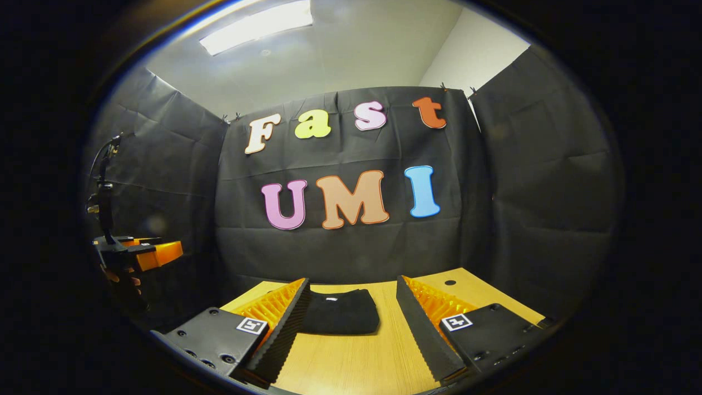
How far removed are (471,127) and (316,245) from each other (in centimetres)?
128.7

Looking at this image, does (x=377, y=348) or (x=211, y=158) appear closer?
(x=377, y=348)

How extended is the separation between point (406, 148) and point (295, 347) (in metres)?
1.11

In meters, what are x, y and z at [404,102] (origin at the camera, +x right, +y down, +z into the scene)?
(0.355, -0.728, 1.033)

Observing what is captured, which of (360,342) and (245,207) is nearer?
(360,342)

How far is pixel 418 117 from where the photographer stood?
1.00 m

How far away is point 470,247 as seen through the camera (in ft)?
2.70

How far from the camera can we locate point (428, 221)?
878mm

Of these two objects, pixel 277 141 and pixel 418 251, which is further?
pixel 277 141

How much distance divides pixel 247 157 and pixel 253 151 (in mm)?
63

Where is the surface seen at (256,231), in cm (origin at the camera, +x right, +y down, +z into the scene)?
(-56.3, 21.8, 96.7)

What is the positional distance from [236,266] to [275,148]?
2.973 ft

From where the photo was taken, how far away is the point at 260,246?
0.95 meters

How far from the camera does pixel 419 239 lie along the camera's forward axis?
86.5cm

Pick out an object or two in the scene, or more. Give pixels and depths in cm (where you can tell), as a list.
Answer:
- garment (341, 312): 51.8 cm
- wooden table (357, 363)

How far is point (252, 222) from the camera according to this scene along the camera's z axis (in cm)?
98.0

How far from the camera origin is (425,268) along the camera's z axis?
2.723 feet

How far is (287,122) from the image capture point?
3.576 ft
